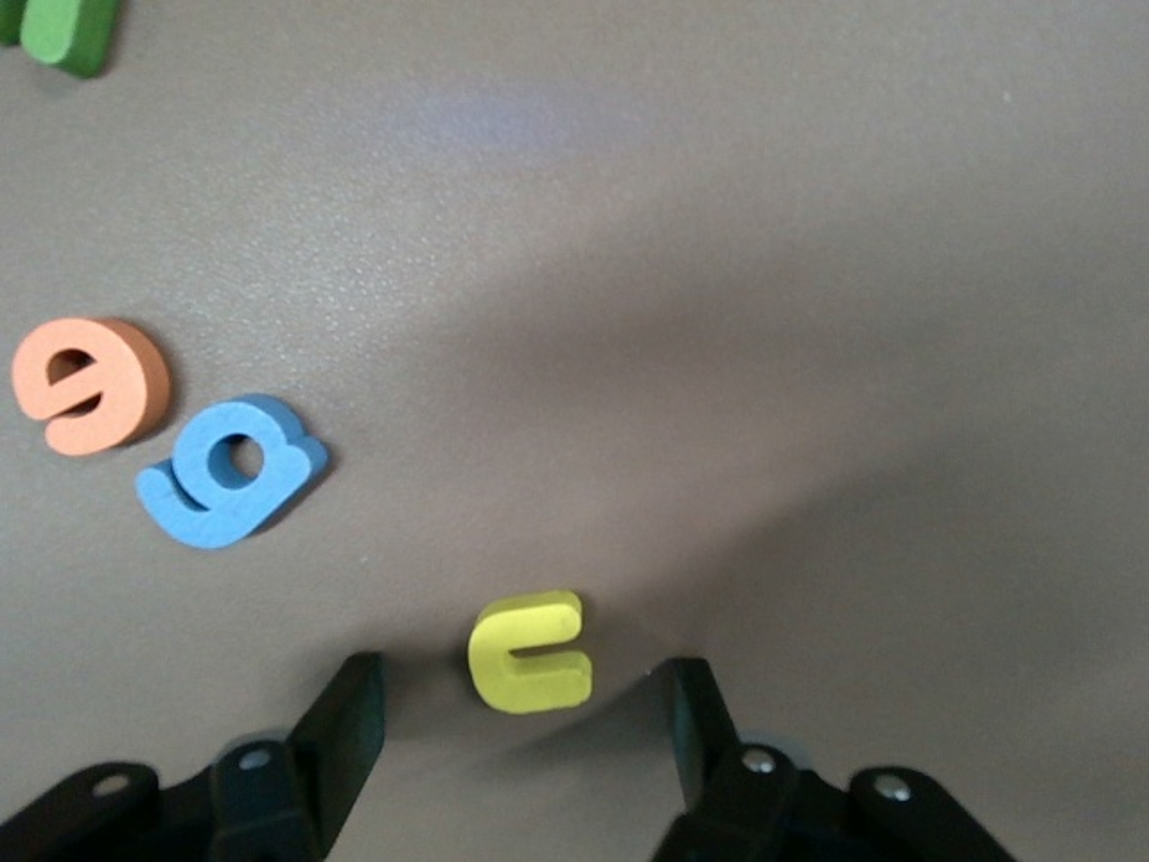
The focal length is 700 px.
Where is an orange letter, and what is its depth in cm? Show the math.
Location: (90, 383)
Edges: (19, 403), (163, 358)
Apparent span = √((163 − 19)² + (403 − 358)²) = 151 px
Actual span ≈ 2.8 cm
Distance = focal length × actual span ÷ apparent span = 700 × 2.8 ÷ 151 = 13.0 cm
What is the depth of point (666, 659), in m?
0.15
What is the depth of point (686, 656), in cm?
15.1
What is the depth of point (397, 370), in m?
0.14
